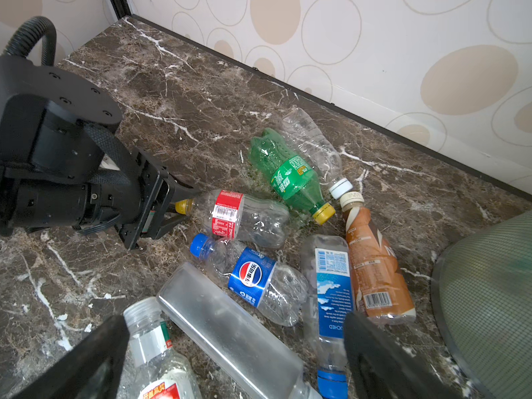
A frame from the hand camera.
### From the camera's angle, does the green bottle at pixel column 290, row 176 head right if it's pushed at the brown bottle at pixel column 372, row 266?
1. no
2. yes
2

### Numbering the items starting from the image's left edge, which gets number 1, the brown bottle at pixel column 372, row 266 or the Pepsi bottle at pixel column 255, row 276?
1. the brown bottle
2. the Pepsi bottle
2

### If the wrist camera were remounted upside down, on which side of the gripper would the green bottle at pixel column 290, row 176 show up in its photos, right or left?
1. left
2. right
1

